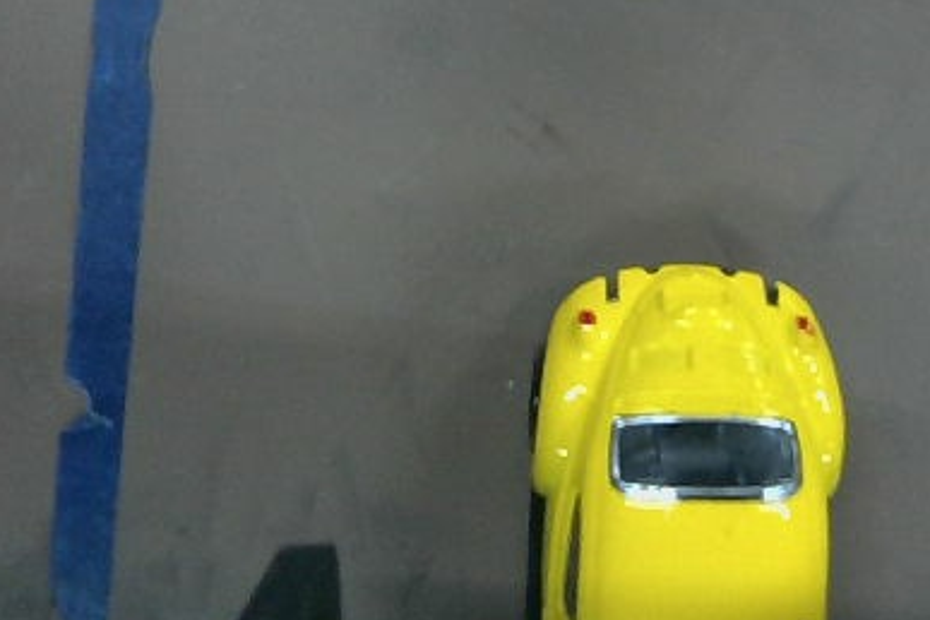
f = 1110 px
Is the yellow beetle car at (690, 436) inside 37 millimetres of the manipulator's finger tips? Yes.
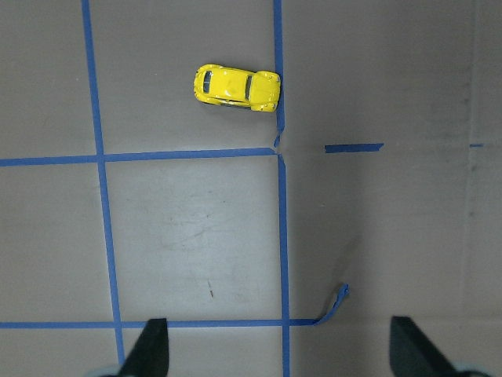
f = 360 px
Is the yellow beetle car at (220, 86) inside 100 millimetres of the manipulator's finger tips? No.
